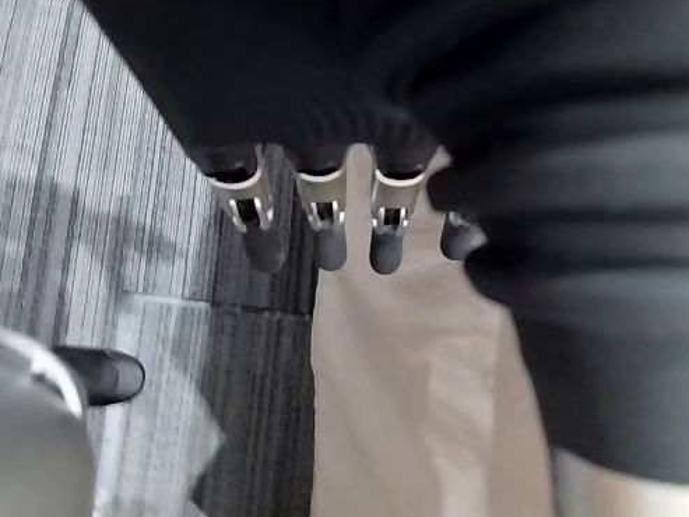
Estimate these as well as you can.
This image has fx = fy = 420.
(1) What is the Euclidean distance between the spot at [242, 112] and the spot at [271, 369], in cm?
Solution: I get 53.9 cm.
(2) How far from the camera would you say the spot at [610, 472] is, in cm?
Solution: Estimated at 6.3 cm.
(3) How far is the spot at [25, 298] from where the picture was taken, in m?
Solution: Roughly 0.502 m from the viewpoint.
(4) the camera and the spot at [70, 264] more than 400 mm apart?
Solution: Yep.
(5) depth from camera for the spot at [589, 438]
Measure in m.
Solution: Close to 0.064 m.
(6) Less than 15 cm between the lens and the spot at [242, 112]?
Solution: Yep.
